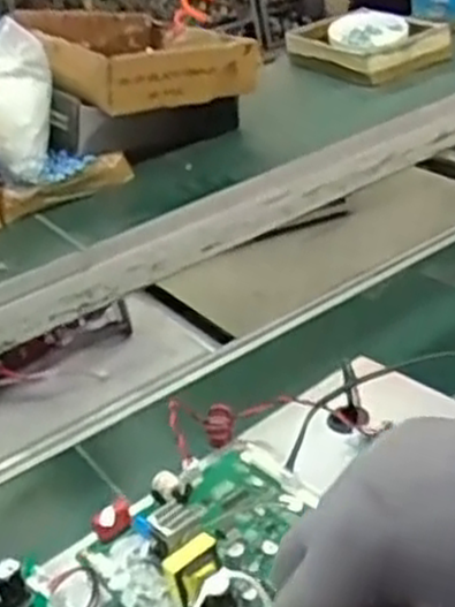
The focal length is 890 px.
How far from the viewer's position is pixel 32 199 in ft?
2.773

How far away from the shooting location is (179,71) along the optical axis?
846 mm

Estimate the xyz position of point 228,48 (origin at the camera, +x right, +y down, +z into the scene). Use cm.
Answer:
(0.3, -24.7, 86.6)

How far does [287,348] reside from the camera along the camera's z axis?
1345mm

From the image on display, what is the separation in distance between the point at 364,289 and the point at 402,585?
1.190 m

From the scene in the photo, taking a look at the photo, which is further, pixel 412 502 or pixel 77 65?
pixel 77 65

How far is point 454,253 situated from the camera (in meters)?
1.458

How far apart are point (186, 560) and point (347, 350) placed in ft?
3.074

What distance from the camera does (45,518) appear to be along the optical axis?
4.002 ft

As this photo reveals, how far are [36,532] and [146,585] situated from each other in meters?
0.758

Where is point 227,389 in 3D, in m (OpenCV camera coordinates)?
(0.003, 0.124, 1.294)

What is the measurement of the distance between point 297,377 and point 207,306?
19.5cm

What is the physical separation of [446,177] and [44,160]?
99.8 cm

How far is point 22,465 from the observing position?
1.206 m

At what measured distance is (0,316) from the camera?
757 millimetres

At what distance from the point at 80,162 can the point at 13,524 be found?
1.837ft

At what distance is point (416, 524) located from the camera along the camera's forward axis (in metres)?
0.271

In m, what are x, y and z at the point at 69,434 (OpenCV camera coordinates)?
(-0.208, 0.177, 1.241)

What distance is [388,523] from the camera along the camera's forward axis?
0.898 feet
